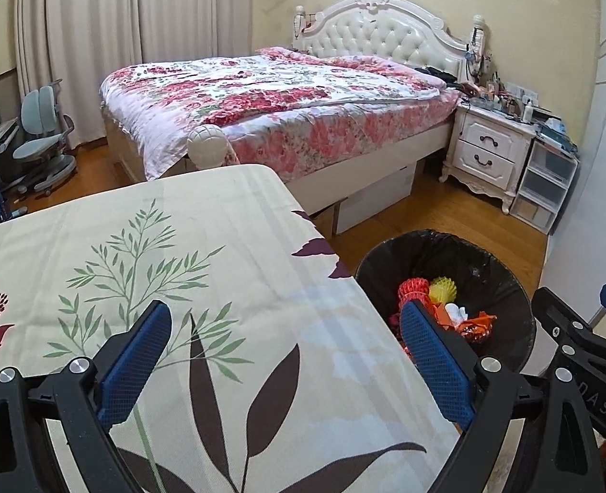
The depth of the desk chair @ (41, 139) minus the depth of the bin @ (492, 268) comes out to 43 in.
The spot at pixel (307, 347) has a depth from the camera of 9 in.
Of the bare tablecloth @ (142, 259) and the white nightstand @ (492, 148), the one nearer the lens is the bare tablecloth.
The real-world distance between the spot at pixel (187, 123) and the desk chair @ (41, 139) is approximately 79 in.
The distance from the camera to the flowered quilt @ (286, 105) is 31 in.
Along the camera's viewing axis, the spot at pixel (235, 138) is 26 in out.
